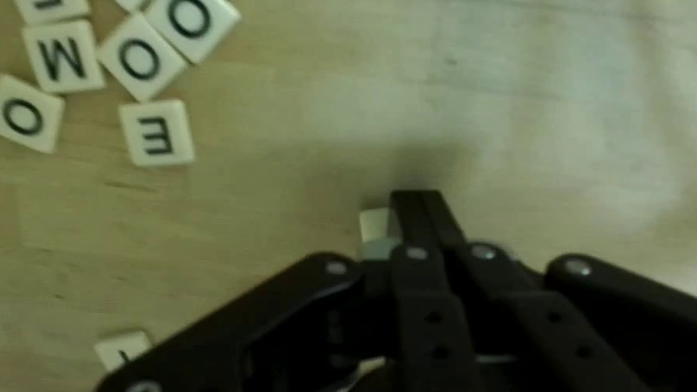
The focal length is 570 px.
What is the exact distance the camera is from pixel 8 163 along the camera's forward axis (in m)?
0.17

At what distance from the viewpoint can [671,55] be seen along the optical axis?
15.5 cm

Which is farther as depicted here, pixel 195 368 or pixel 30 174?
pixel 30 174

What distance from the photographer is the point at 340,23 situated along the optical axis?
15.3 cm

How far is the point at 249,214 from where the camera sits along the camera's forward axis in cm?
18.0

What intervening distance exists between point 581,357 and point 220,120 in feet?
0.37

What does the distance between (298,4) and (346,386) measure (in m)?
0.10

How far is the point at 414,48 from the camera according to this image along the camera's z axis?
6.12 inches

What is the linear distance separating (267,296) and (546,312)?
5.0 centimetres

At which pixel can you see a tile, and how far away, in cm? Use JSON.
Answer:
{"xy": [375, 224], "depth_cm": 18.0}

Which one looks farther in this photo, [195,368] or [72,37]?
[72,37]

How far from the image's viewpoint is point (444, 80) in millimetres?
159

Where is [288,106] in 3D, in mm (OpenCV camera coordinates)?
(-17, -26, 163)

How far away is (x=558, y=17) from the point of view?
0.15 metres

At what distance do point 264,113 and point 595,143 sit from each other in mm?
94

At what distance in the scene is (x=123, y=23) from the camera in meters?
0.15

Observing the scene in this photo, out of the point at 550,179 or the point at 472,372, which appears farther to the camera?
the point at 550,179

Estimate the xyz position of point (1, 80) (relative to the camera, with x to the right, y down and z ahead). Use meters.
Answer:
(-0.100, -0.033, 0.157)
